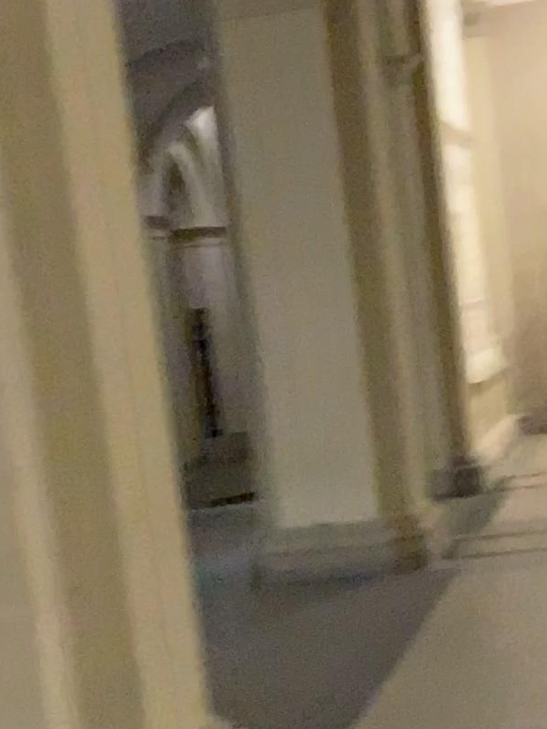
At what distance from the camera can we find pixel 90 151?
13.5 feet

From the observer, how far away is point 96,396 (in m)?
4.12

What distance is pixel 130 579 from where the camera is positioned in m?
4.18

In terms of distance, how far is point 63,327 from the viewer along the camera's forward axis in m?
4.04

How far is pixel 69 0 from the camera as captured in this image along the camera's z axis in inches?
159
